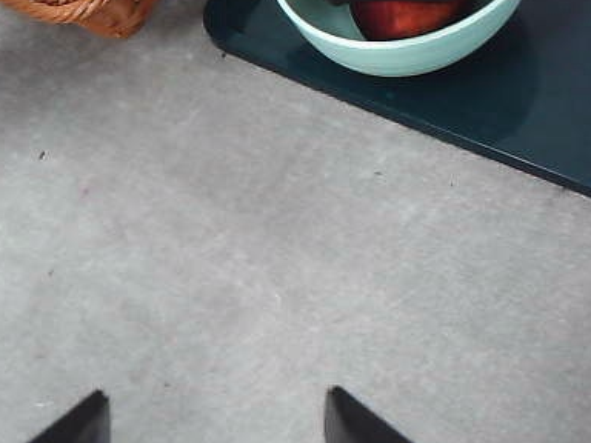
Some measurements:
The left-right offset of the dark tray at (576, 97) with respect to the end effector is 16.1 cm right.
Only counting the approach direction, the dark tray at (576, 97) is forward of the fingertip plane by 20.9 cm.
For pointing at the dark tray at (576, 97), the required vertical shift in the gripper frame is up.
